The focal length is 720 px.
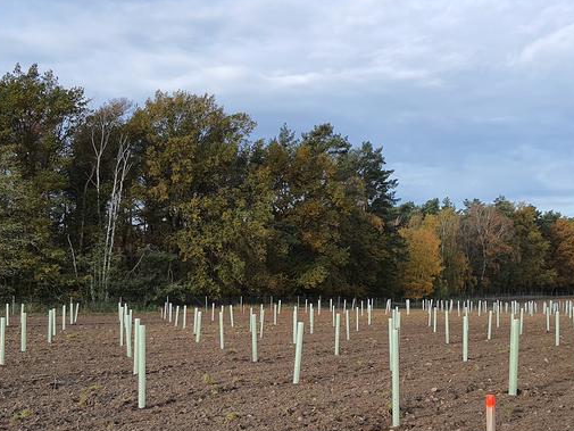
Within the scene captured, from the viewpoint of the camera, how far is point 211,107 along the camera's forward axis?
4852 centimetres

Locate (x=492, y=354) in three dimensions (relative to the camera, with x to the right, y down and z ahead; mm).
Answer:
(4774, 3226, 16417)

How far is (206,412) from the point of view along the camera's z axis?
9335 millimetres

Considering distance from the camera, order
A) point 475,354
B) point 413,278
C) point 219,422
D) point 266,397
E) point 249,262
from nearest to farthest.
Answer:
point 219,422
point 266,397
point 475,354
point 249,262
point 413,278

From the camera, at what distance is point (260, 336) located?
21.4m

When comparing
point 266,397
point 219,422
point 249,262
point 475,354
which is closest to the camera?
point 219,422

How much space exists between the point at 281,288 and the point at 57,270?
593 inches

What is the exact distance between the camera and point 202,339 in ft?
67.6

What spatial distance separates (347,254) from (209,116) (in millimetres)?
14204

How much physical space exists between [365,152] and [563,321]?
123 ft

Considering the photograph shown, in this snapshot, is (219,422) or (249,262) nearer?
(219,422)

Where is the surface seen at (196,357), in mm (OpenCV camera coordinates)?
(-1915, 3017, 15567)

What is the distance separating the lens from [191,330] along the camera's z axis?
24695 millimetres

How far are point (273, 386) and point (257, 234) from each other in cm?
3303

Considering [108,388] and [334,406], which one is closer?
[334,406]

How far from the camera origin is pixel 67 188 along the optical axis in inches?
1791

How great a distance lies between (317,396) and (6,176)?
3107 cm

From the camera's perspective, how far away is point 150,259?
44.9 meters

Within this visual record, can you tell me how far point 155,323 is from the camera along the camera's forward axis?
29.0 meters

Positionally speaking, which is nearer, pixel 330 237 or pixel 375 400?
pixel 375 400

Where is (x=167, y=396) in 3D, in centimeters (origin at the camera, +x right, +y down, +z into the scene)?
(-170, 259, 1057)

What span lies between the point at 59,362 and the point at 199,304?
32.6 m

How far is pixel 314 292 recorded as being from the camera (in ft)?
183
